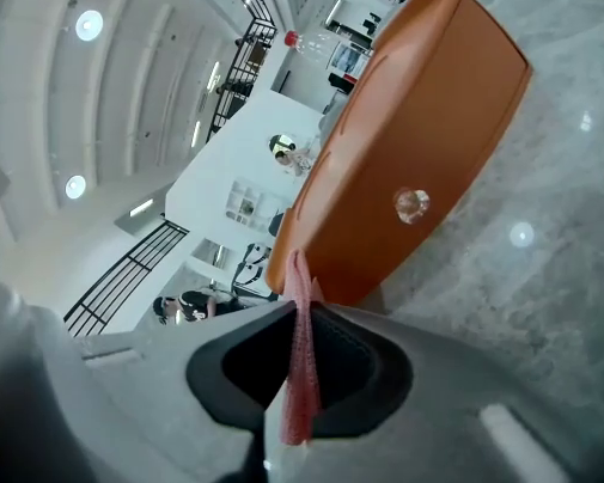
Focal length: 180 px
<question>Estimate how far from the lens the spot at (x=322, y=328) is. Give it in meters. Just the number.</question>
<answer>0.09</answer>
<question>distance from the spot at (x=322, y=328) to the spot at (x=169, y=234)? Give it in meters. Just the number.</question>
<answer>5.45</answer>
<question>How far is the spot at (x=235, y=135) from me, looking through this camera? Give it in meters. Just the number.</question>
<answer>3.05</answer>
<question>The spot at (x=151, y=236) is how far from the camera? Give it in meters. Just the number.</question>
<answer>3.98</answer>
